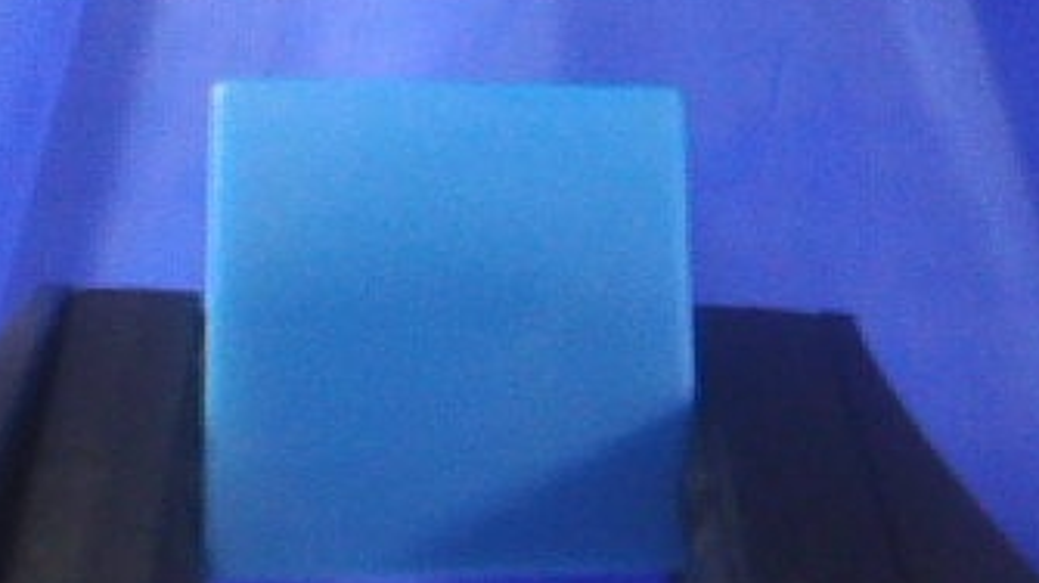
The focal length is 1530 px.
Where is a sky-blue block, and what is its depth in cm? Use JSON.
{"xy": [451, 361], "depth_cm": 10.6}
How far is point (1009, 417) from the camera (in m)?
0.430
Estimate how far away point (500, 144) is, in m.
0.107
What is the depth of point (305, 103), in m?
0.106
